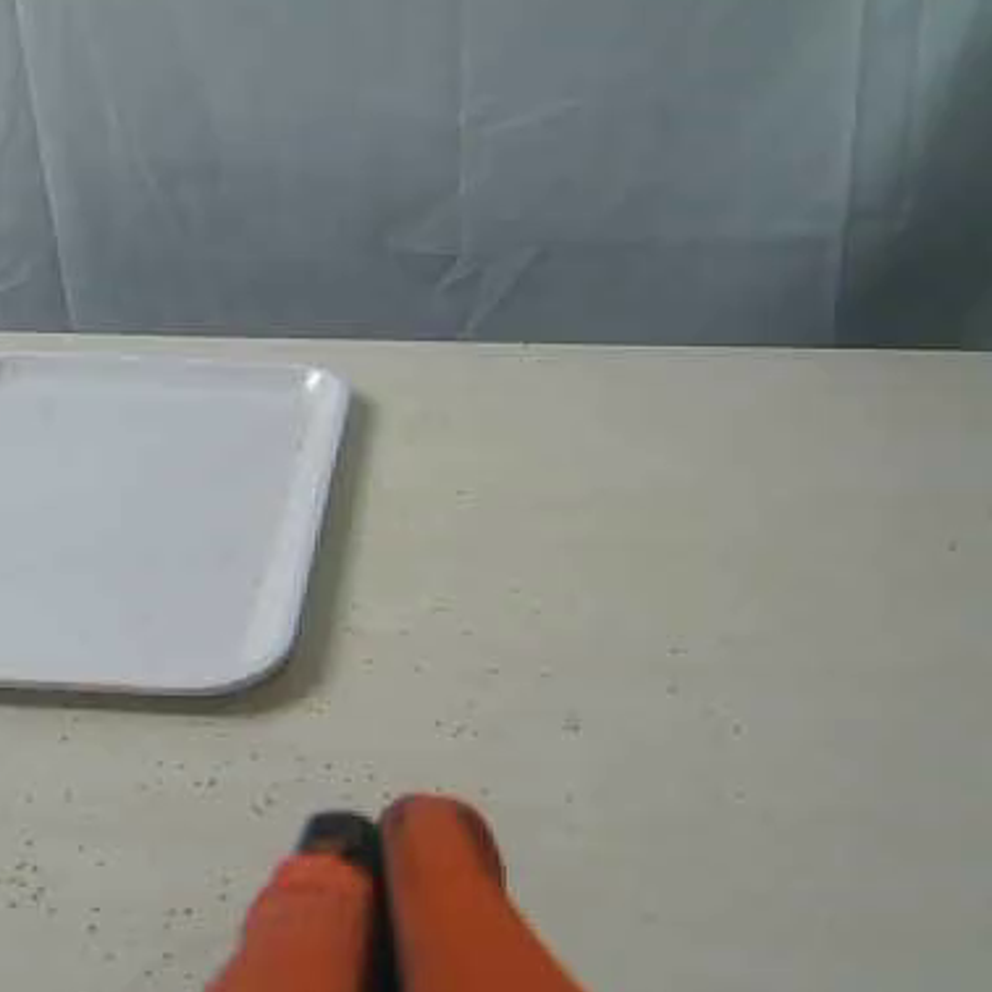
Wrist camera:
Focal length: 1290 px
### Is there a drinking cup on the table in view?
No, there is no drinking cup on the table in view.

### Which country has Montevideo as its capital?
Montevideo is the capital of Uruguay.

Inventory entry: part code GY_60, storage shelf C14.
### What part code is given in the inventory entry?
Part code GY_60

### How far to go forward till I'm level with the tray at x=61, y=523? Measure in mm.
394 mm

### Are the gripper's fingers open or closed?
The gripper's fingers are closed.

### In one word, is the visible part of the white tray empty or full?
Empty

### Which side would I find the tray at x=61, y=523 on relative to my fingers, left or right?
left

